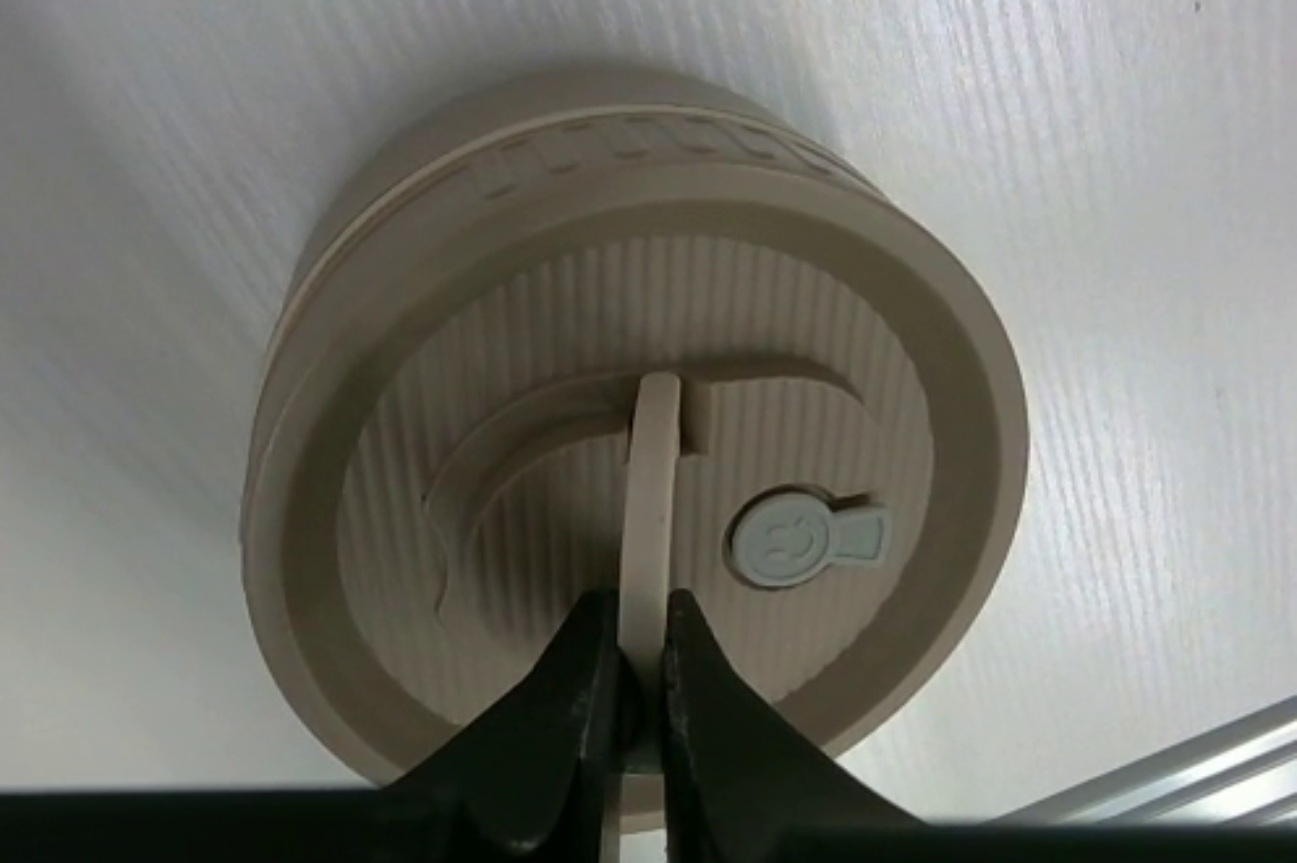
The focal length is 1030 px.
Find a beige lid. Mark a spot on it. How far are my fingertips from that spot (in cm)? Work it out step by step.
Where the fingertips would meet: at (636, 617), depth ≈ 14.9 cm
Beige lid: at (568, 236), depth ≈ 12.2 cm
Ahead = object depth − fingertip depth = 12.2 − 14.9 = -2.7 cm
Right of the fingertips ≈ -0.8 cm
Down from the fingertips ≈ -4.9 cm
Total distance = √(ahead² + right² + down²) = √((-2.7)² + (-0.8)² + (-4.9)²) = 5.7 cm
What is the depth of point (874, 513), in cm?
14.9
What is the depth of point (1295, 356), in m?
0.233
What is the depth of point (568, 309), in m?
0.128
